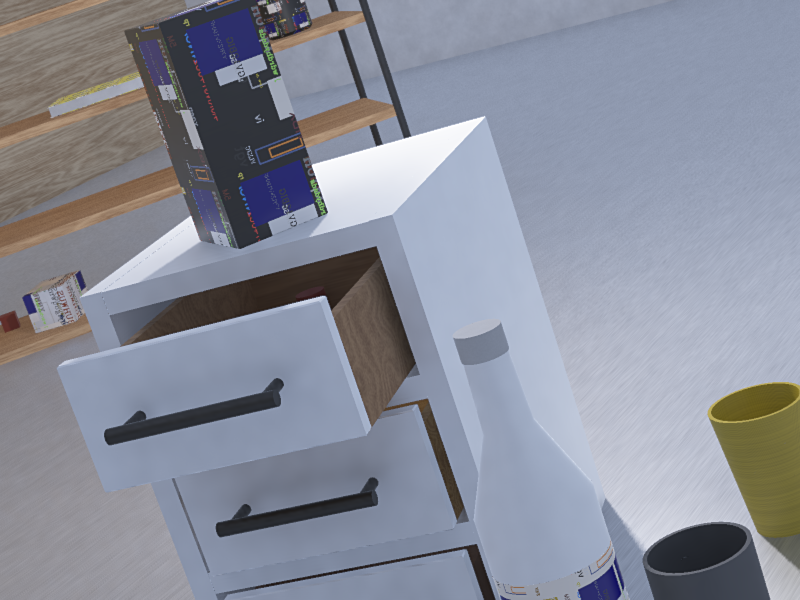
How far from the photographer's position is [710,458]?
148.2 cm

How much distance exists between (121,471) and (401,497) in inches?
7.73

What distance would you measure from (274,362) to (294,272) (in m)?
0.327

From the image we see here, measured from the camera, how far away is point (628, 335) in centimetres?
190.4

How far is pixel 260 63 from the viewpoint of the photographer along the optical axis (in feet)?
3.813

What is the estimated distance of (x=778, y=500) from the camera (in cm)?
127.4

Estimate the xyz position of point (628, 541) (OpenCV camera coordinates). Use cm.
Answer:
(18.8, 19.9, 137.1)

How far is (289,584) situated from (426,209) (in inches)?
11.49

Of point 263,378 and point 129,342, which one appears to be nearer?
point 263,378

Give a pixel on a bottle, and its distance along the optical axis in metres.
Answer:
[531,490], 0.979 metres

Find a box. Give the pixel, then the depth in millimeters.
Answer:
[227, 122], 1157 millimeters

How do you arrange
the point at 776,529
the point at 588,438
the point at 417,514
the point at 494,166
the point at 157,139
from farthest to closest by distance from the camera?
1. the point at 157,139
2. the point at 588,438
3. the point at 494,166
4. the point at 776,529
5. the point at 417,514

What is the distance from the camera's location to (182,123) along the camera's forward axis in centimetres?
117.4

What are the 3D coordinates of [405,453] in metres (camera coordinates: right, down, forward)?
(0.004, 0.106, 1.150)

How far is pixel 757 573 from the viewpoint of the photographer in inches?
40.80

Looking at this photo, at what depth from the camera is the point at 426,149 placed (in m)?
1.328

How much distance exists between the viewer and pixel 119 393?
1082 millimetres

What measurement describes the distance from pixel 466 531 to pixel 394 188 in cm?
25.1

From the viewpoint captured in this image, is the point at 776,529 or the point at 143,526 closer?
the point at 776,529
